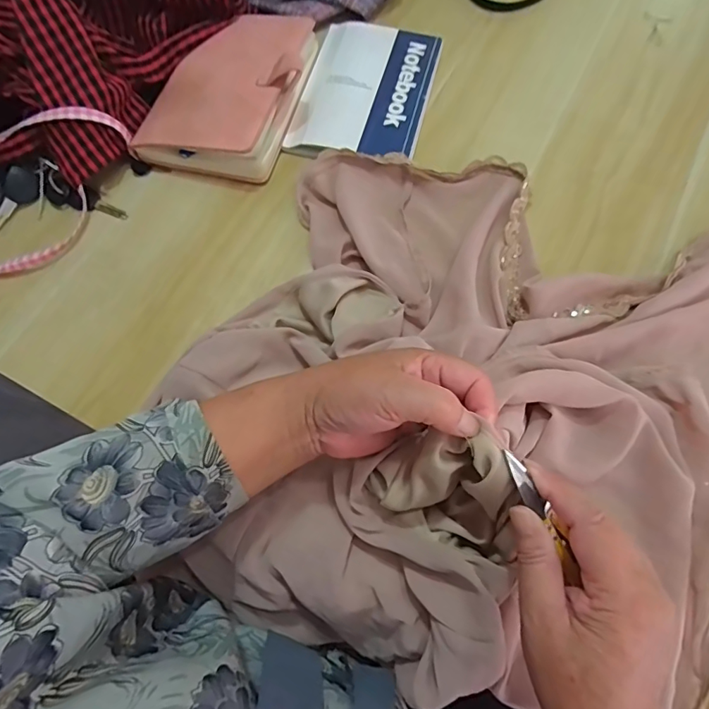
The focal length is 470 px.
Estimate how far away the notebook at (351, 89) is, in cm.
52.2
